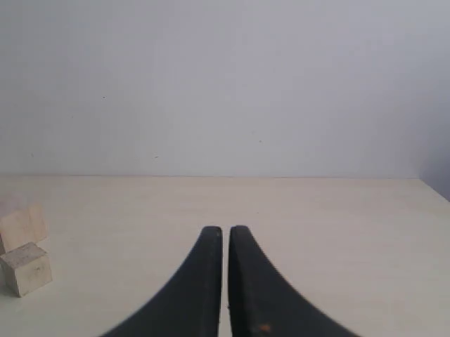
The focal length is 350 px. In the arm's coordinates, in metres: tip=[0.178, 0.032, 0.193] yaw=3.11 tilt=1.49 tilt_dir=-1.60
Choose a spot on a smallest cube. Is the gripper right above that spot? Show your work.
Smallest cube: at (27, 268)
Going straight down, the gripper lands: below the picture
Offset right in the picture ≈ -0.222 m
Offset up in the picture ≈ 0.212 m
Picture right, in the arm's axes = (cos(yaw), sin(yaw)) = (cos(3.11), sin(3.11)) = (-1.000, 0.032)
Picture up, in the arm's axes = (-sin(yaw), cos(yaw)) = (-0.032, -1.000)
Move = offset right * picture right + offset up * picture up = -0.222 * (-1.000, 0.032) + 0.212 * (-0.032, -1.000) = (0.215, -0.219) m
New position = tip + move = (0.178, 0.032) + (0.215, -0.219) = (0.393, -0.187) m
Distance to move = sqrt(0.215^2 + (-0.219)^2) = 0.307 m
Lined up (within 0.02 m)? 0.307 >= 0.02, so no
